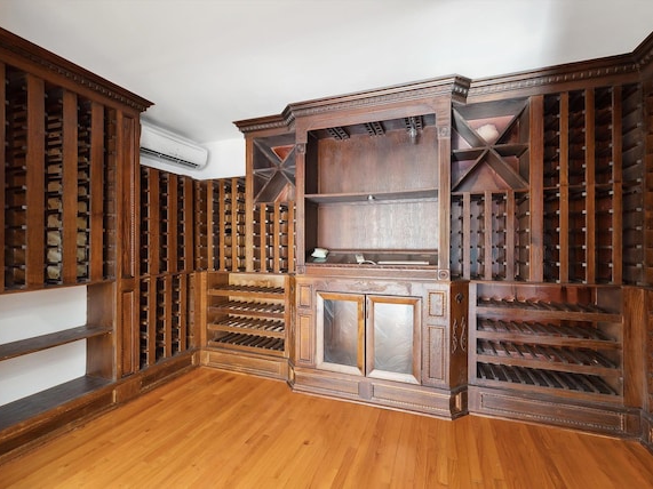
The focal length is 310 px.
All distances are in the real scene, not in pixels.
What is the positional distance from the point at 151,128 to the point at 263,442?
2997mm

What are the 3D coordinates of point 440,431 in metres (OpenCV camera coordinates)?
(0.80, 1.31, 2.17)

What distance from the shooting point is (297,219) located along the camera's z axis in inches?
110

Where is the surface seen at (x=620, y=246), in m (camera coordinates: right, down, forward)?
(2.03, 0.01, 2.13)

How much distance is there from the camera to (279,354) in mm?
3010

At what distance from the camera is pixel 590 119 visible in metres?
2.19

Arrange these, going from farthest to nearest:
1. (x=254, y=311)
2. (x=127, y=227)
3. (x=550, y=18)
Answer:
(x=254, y=311) → (x=127, y=227) → (x=550, y=18)

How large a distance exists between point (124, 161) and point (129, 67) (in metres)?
0.71

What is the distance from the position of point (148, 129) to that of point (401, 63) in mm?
2454

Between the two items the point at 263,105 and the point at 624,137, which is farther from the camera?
the point at 263,105

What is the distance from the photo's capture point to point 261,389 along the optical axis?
9.21ft

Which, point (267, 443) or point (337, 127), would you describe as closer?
point (267, 443)

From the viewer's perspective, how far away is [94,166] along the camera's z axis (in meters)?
2.41

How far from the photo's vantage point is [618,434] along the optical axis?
2.08 m

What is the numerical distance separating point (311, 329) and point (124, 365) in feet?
5.07

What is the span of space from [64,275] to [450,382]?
2862 mm

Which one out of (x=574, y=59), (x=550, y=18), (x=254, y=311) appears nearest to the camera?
(x=550, y=18)

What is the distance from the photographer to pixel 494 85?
231 cm

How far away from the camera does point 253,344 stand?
318 cm

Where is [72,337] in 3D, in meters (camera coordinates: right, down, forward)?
(-1.85, 0.68, 2.31)

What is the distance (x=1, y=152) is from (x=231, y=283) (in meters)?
2.17

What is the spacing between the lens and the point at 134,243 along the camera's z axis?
2.67m

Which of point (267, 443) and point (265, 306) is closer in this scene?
point (267, 443)
